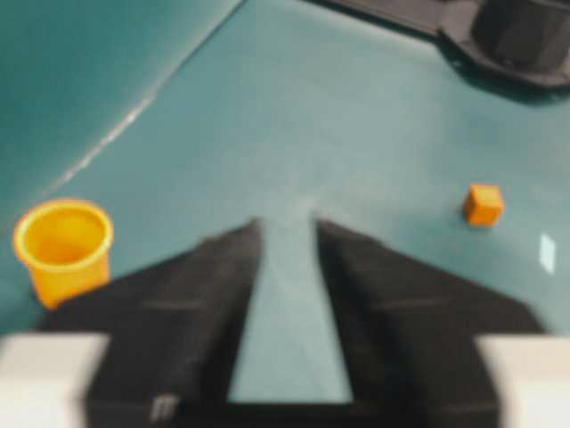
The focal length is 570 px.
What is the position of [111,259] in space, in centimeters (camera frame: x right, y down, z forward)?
(-12.7, 3.8, 44.1)

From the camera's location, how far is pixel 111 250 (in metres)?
0.447

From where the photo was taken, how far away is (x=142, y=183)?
1.646ft

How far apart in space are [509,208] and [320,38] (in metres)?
0.321

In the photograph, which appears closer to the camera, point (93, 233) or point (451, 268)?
point (93, 233)

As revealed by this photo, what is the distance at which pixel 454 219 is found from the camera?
526 mm

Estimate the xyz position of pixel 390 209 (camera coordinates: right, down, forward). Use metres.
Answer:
(0.107, 0.000, 0.523)

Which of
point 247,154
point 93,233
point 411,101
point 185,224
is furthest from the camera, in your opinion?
point 411,101

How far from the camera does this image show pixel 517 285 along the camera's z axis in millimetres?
481

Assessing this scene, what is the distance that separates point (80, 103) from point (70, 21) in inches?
2.84

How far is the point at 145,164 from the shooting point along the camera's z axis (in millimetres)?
519

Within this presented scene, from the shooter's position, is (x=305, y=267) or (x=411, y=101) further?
(x=411, y=101)

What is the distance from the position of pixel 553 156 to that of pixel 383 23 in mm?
291

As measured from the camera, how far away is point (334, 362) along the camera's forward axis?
0.406 m

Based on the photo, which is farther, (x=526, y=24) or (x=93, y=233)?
(x=526, y=24)

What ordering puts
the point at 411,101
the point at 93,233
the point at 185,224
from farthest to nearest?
the point at 411,101, the point at 185,224, the point at 93,233

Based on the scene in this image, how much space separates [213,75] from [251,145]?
0.399ft

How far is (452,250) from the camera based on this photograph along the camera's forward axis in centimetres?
49.9

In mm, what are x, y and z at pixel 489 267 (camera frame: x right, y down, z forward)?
(186, 50, 491)

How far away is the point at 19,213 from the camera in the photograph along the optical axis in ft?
1.509

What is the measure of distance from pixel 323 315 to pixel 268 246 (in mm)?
76

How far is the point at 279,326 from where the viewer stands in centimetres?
42.1

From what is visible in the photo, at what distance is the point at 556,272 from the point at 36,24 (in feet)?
1.601
